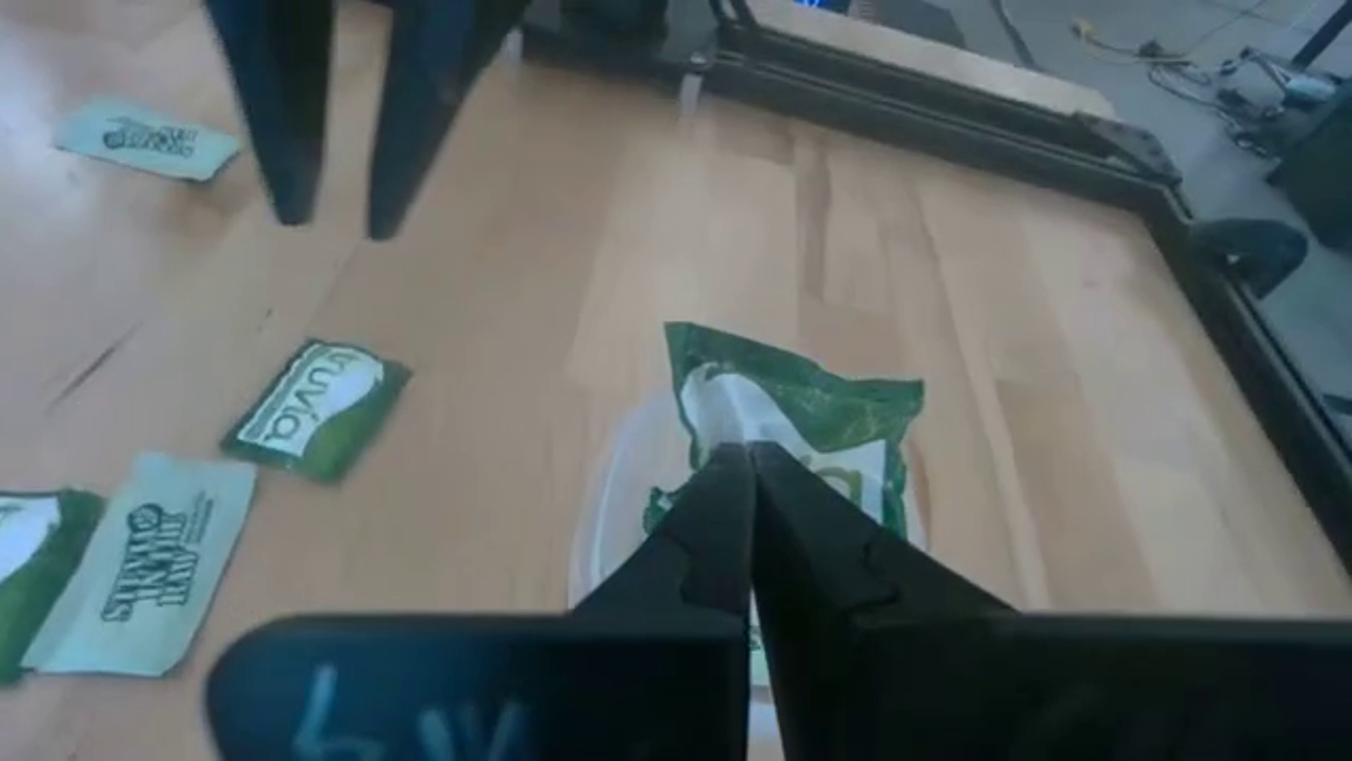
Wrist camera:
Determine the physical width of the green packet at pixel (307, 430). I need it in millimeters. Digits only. 50
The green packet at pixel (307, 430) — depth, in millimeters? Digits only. 218
